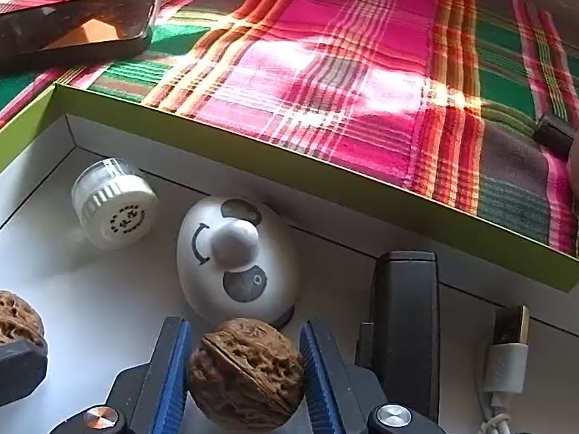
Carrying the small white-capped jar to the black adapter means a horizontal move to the right in the frame.
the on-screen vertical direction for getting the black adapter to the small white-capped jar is up
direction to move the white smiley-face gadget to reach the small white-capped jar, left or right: left
